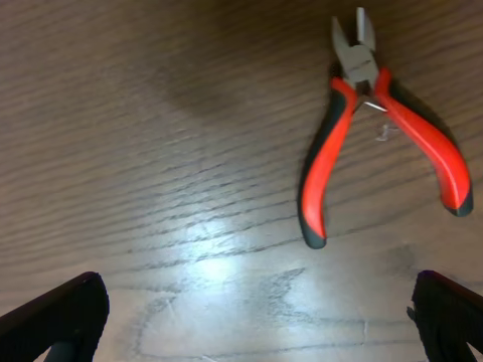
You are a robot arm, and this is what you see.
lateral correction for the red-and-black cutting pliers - Right.
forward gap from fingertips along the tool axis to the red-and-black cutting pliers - 73 millimeters.
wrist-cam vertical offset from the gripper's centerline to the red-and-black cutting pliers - Up by 54 millimeters.
